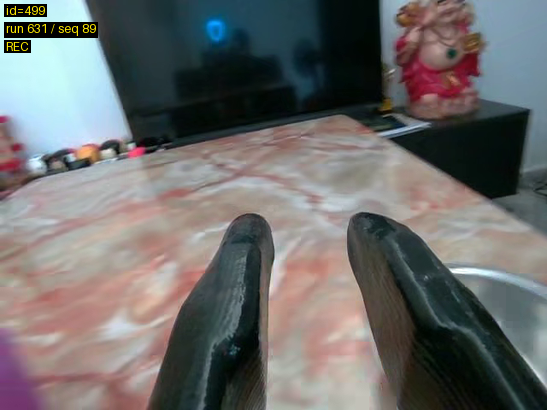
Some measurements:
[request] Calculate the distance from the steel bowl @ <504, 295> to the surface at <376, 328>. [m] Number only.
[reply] 0.203
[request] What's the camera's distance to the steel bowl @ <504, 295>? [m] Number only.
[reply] 0.233
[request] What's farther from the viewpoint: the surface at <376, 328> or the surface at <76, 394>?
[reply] surface at <76, 394>
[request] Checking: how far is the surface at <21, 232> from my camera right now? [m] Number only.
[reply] 0.596
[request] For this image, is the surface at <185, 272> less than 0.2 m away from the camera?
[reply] no
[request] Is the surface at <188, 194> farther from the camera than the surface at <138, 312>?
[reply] yes
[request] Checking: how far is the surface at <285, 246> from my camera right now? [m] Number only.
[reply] 0.395
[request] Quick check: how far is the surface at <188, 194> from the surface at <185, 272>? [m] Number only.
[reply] 0.241
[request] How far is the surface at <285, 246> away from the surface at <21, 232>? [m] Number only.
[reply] 0.492
